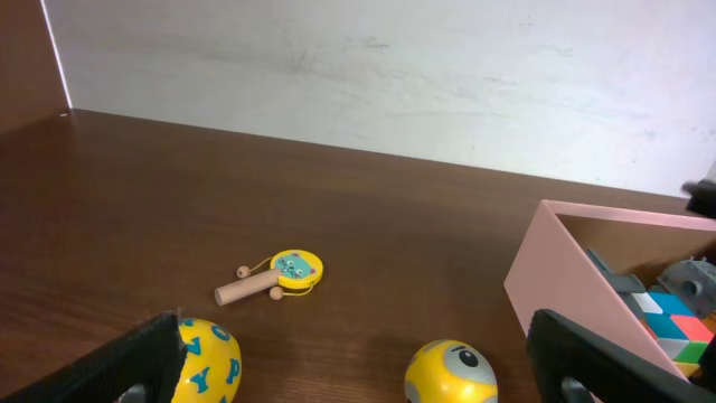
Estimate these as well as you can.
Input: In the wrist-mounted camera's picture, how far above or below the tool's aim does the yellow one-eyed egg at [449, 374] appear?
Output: Looks like 11.5 cm down.
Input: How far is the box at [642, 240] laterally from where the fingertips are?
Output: 26.2 cm right or so.
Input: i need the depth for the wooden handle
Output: It's about 30.9 cm away.
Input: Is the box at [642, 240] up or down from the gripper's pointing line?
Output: Move the gripper down.
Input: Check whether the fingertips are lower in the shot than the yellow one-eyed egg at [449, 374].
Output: No.
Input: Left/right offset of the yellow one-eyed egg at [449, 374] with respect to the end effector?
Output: I'd say 5.4 cm right.
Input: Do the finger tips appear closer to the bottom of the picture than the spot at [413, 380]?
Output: No.
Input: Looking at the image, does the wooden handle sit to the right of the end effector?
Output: No.
